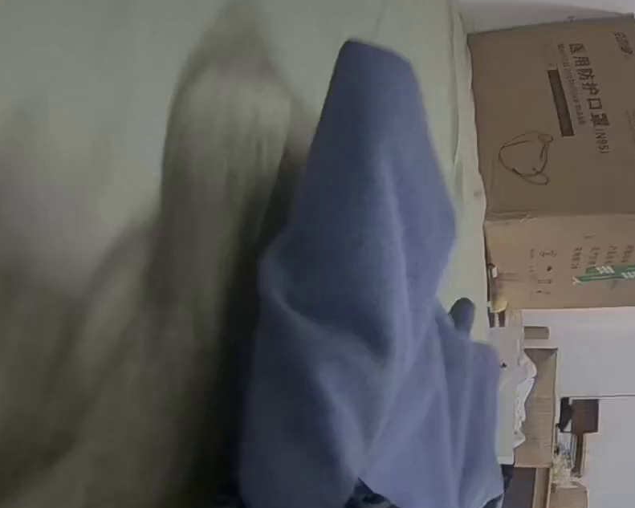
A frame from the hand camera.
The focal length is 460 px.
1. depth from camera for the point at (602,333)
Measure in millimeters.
2684 millimeters
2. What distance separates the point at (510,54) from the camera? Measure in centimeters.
105.5 centimeters
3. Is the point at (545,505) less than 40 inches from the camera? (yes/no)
No
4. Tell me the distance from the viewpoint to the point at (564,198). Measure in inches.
33.1 inches
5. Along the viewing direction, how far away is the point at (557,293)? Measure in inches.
44.2 inches
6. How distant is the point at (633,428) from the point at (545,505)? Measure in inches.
37.4 inches
